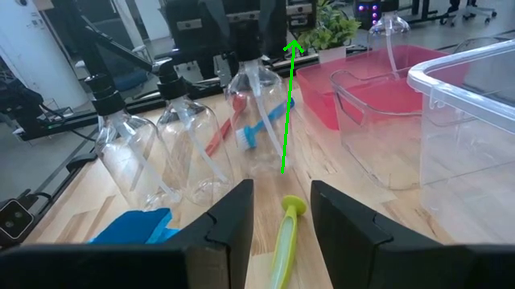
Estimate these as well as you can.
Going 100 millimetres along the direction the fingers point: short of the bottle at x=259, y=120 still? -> Yes.
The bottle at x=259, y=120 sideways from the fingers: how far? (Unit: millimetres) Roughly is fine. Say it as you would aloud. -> Left by six millimetres.
